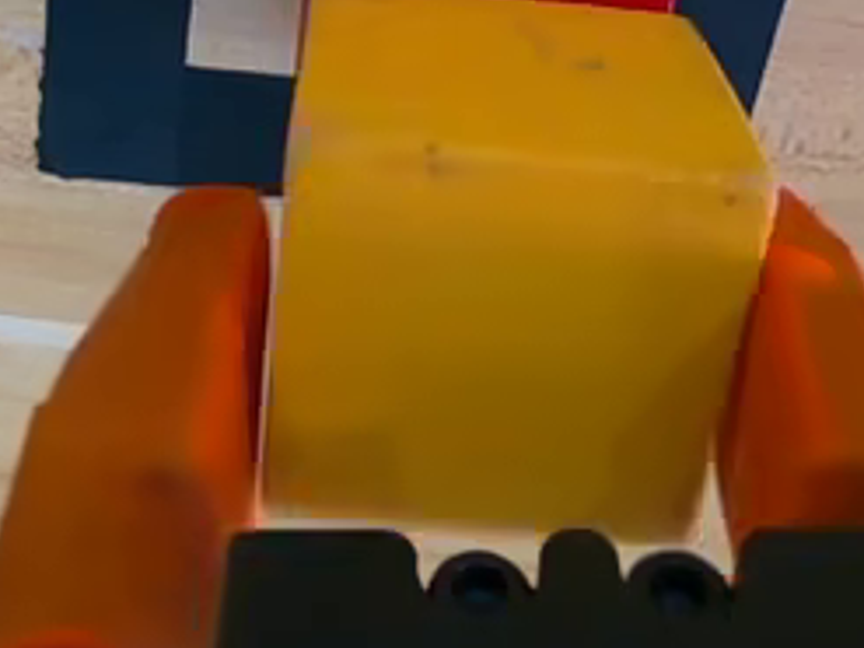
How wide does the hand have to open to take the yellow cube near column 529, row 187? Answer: About 41 mm
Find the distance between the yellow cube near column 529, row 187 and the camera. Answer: About 113 mm
